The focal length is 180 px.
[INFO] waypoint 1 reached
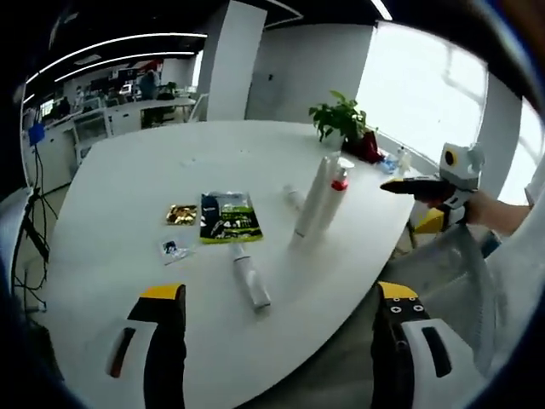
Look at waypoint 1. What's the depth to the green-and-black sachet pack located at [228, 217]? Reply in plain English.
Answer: The picture puts the green-and-black sachet pack located at [228, 217] at a depth of 14.3 inches.
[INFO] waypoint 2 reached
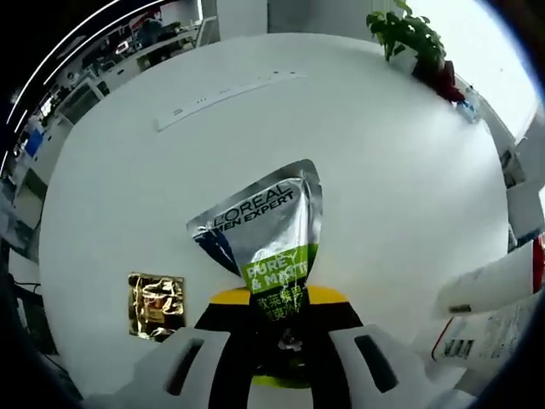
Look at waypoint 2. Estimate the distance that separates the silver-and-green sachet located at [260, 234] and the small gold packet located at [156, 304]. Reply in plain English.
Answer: The segment joining the silver-and-green sachet located at [260, 234] and the small gold packet located at [156, 304] has a length of 4.5 inches.
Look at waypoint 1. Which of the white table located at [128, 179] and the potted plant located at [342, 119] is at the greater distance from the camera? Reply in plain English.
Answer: Seen from the camera, of the white table located at [128, 179] and the potted plant located at [342, 119] the further one is the potted plant.
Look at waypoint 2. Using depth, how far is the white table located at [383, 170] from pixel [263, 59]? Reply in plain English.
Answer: Straight-line distance, the white table located at [383, 170] to pixel [263, 59]: 15.5 inches.
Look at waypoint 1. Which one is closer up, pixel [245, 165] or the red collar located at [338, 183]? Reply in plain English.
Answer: Looking at pixel [245, 165] and the red collar located at [338, 183], the camera sits closer to the red collar located at [338, 183].
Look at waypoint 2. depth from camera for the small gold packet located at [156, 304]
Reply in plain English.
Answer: The z-distance from the camera to the small gold packet located at [156, 304] is 4.3 inches.
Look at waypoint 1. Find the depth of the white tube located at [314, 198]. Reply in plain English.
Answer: Looking through the camera, the white tube located at [314, 198] is about 10.9 inches away.
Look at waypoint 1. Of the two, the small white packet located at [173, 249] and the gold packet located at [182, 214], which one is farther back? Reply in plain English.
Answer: Seen from the camera, of the small white packet located at [173, 249] and the gold packet located at [182, 214] the further one is the gold packet.
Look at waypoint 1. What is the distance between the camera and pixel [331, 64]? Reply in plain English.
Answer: Seen from the camera, pixel [331, 64] lies at a depth of 81.1 inches.
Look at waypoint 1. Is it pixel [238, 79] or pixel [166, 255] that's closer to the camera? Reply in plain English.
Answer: When pixel [238, 79] and pixel [166, 255] are compared by distance to the camera, the closer is pixel [166, 255].
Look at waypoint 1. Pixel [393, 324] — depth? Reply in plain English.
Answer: Measured from the camera, pixel [393, 324] is 2.4 inches away.
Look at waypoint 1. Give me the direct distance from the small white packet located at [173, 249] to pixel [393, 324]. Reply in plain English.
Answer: The real-world distance between the small white packet located at [173, 249] and pixel [393, 324] is approximately 12.5 inches.
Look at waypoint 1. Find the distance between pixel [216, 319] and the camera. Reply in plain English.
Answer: Along the camera's viewing axis, pixel [216, 319] is 7.9 inches out.
